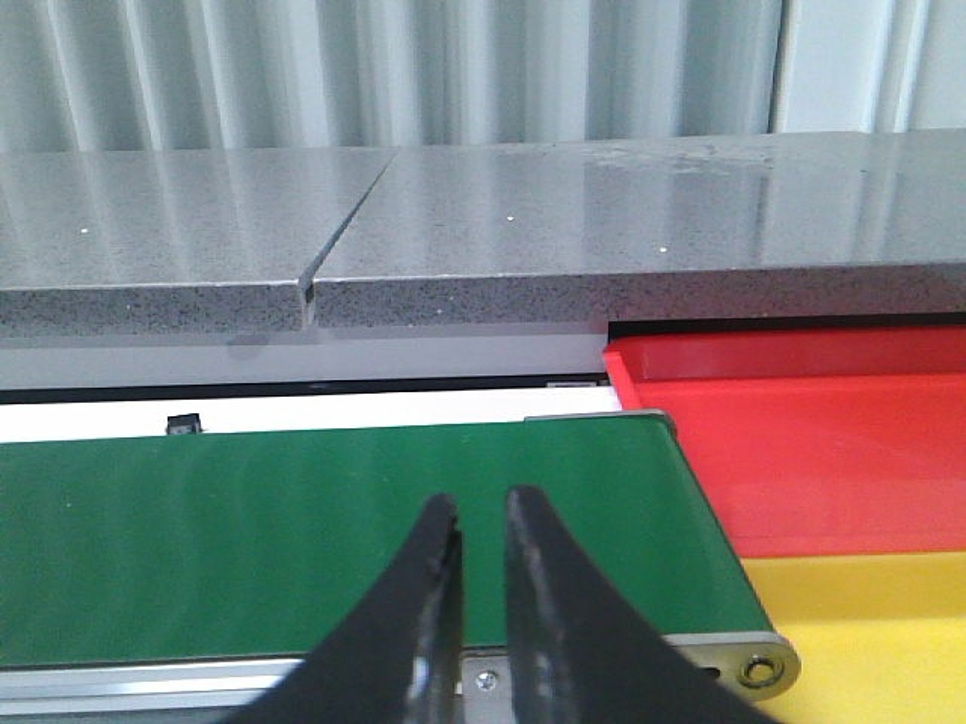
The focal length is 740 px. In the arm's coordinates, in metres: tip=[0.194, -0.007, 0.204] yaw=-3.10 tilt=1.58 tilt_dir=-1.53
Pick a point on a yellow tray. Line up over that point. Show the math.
Yellow tray: pixel (873, 625)
Going straight down, the gripper lands at: (492, 546)
Error right in the image ≈ 0.153 m
Error up in the image ≈ 0.168 m (measured in the arm's xy plane; from this camera angle, the point appears below the landing spot)
Image right, in the arm's axes = (cos(yaw), sin(yaw)) = (cos(-3.10), sin(-3.10)) = (-0.999, -0.042)
Image up, in the arm's axes = (-sin(yaw), cos(yaw)) = (0.042, -0.999)
Move = error right × image right + error up × image up = 0.153 × (-0.999, -0.042) + 0.168 × (0.042, -0.999) = (-0.146, -0.174) m
Target = tip + move = (0.194, -0.007) + (-0.146, -0.174) = (0.048, -0.181) m
Length of the move = √((-0.146)² + (-0.174)²) = 0.227 m
Lined up to begin with (within 0.02 m)? 0.227 ≥ 0.02, so no
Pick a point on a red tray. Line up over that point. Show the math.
Red tray: pixel (823, 436)
Going straight down, the gripper lands at: (492, 546)
Error right in the image ≈ 0.200 m
Error up in the image ≈ 0.325 m
Image right, in the arm's axes = (cos(yaw), sin(yaw)) = (cos(-3.10), sin(-3.10)) = (-0.999, -0.042)
Image up, in the arm's axes = (-sin(yaw), cos(yaw)) = (0.042, -0.999)
Move = error right × image right + error up × image up = 0.200 × (-0.999, -0.042) + 0.325 × (0.042, -0.999) = (-0.186, -0.333) m
Target = tip + move = (0.194, -0.007) + (-0.186, -0.333) = (0.008, -0.340) m
Length of the move = √((-0.186)² + (-0.333)²) = 0.381 m
Lined up to begin with (within 0.02 m)? 0.381 ≥ 0.02, so no
